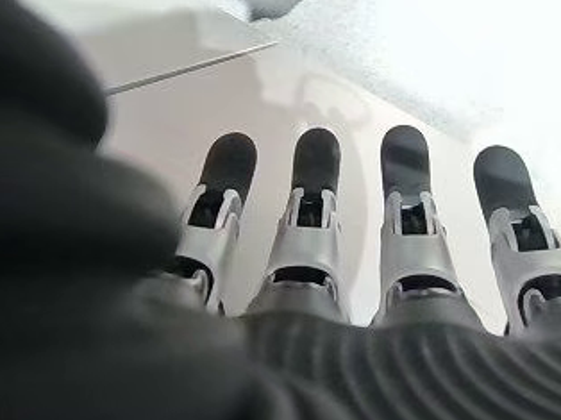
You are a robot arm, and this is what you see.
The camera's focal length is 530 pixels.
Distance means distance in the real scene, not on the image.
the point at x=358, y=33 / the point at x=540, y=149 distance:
21.3cm.
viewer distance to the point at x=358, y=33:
49.7cm.
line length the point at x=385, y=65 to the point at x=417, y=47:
3.5cm.
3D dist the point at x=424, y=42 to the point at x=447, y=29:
2.4cm.
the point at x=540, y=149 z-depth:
50.4cm.
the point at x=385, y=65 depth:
50.3cm.
